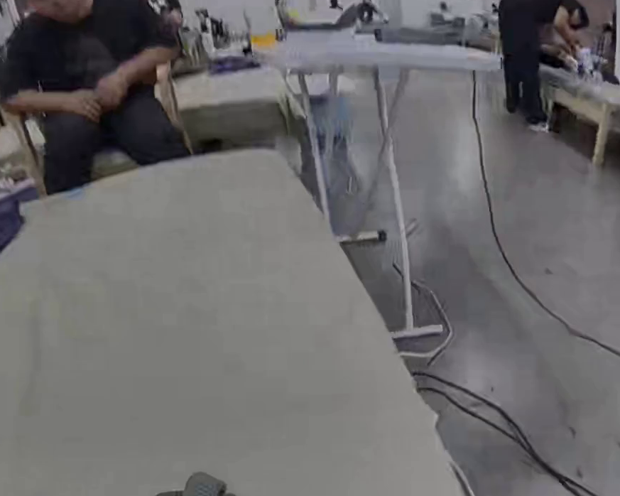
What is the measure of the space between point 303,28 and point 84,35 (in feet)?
2.557

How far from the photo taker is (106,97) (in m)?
1.094

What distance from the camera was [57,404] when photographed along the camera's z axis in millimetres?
332

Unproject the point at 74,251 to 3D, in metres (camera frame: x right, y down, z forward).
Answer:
(-0.390, -0.006, 0.598)

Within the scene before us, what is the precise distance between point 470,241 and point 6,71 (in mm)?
1783

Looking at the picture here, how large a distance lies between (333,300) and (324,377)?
117 millimetres

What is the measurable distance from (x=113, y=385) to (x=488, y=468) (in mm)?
839

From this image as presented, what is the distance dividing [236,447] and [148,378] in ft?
0.416

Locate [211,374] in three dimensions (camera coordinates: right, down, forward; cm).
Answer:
(-9.4, 12.3, 37.4)

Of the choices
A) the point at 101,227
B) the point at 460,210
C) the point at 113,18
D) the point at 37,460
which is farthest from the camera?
the point at 460,210

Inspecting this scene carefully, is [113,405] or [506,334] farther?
[506,334]

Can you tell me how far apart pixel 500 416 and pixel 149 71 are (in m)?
1.420

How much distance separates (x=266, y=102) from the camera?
158.0 cm

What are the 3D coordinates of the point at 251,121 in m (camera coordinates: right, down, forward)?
(-0.216, -0.520, 1.618)

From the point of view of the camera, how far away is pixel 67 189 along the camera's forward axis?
1.080 metres

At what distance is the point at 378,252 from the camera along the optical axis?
4.889ft

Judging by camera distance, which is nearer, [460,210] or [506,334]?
[506,334]

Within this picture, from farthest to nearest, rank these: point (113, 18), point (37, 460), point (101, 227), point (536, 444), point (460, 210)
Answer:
1. point (460, 210)
2. point (113, 18)
3. point (536, 444)
4. point (101, 227)
5. point (37, 460)

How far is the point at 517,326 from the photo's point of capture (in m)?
1.176

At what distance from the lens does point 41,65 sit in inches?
41.54

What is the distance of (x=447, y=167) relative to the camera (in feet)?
7.349

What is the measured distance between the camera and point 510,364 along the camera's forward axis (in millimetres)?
1049
